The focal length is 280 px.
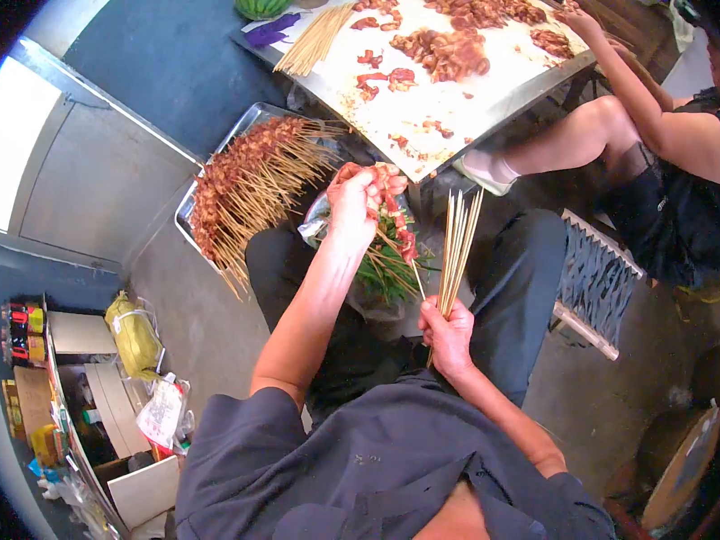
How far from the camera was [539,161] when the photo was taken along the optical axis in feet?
1.694

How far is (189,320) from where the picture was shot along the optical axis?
1.028m

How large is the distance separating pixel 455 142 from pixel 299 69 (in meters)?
0.354

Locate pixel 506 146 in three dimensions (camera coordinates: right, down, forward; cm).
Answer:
(36.3, -31.2, 56.9)

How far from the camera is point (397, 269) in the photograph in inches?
22.87

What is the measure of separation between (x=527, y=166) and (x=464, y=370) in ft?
1.700

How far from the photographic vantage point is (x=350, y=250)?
349 millimetres

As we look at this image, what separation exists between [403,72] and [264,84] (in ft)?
2.197

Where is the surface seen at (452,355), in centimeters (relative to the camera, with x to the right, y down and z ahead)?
(12.8, 11.8, 35.5)

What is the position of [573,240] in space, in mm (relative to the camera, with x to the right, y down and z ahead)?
(493, -71, 496)

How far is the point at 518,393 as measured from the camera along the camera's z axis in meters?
0.370

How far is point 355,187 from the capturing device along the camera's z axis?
0.336 m

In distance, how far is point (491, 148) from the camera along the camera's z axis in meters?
0.611

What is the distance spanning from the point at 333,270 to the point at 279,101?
32.89 inches

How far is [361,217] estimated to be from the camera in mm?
347

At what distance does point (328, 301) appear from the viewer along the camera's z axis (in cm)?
35.2
